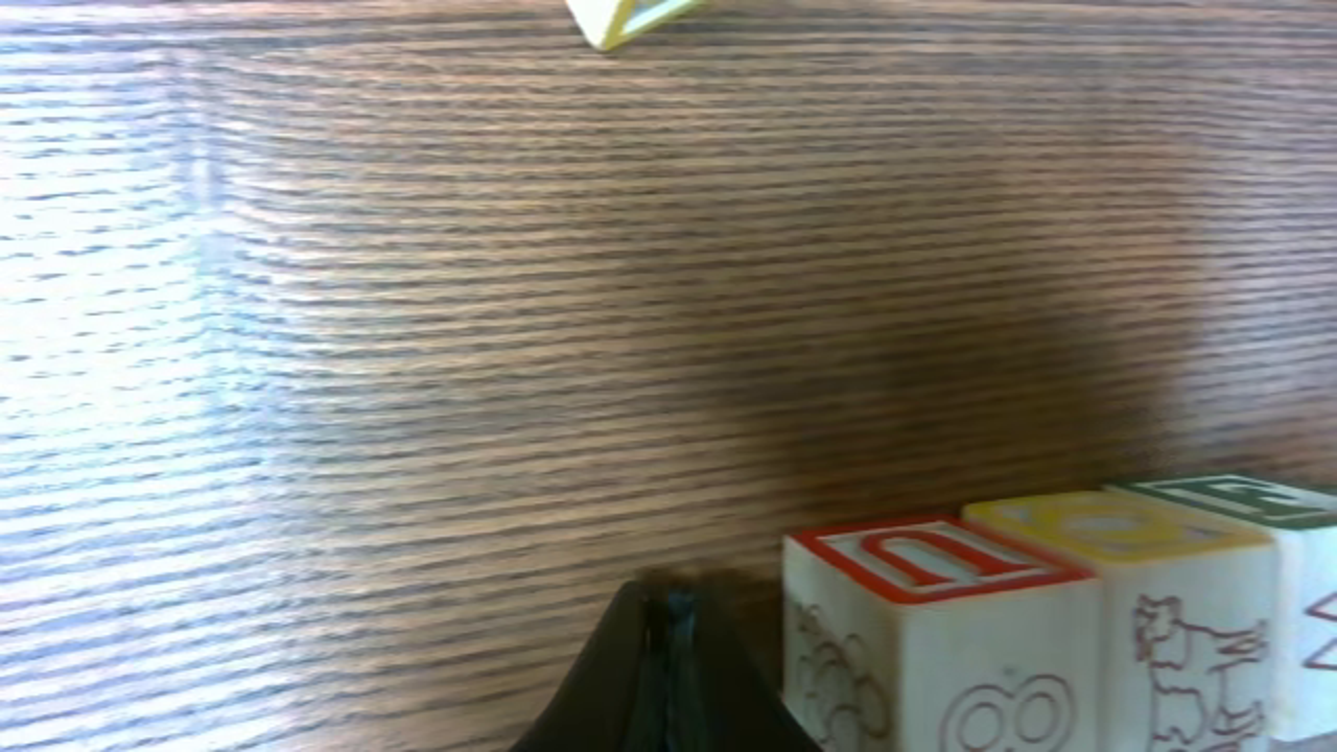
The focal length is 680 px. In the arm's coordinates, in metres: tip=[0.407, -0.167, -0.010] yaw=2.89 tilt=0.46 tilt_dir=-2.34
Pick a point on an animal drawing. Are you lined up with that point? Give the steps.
Animal drawing: pixel (1191, 675)
Where the gripper would land: (656, 605)
Offset right in the picture ≈ 0.064 m
Offset up in the picture ≈ -0.002 m
Picture right, in the arm's axes = (cos(yaw), sin(yaw)) = (cos(2.89), sin(2.89)) = (-0.969, 0.249)
Picture up, in the arm's axes = (-sin(yaw), cos(yaw)) = (-0.249, -0.969)
Move = offset right × picture right + offset up × picture up = 0.064 × (-0.969, 0.249) + (-0.002) × (-0.249, -0.969) = (-0.062, 0.018) m
Target = tip + move = (0.407, -0.167) + (-0.062, 0.018) = (0.345, -0.149) m
Length of the move = √((-0.062)² + 0.018²) = 0.065 m
Lined up (within 0.02 m)? 0.065 ≥ 0.02, so no
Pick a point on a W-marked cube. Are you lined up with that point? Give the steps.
W-marked cube: pixel (1292, 512)
Where the gripper would land: (656, 605)
Offset right in the picture ≈ 0.092 m
Offset up in the picture ≈ 0.014 m
Picture right, in the arm's axes = (cos(yaw), sin(yaw)) = (cos(2.89), sin(2.89)) = (-0.969, 0.249)
Picture up, in the arm's axes = (-sin(yaw), cos(yaw)) = (-0.249, -0.969)
Move = offset right × picture right + offset up × picture up = 0.092 × (-0.969, 0.249) + 0.014 × (-0.249, -0.969) = (-0.093, 0.009) m
Target = tip + move = (0.407, -0.167) + (-0.093, 0.009) = (0.314, -0.158) m
Length of the move = √((-0.093)² + 0.009²) = 0.093 m
Lined up (within 0.02 m)? 0.093 ≥ 0.02, so no
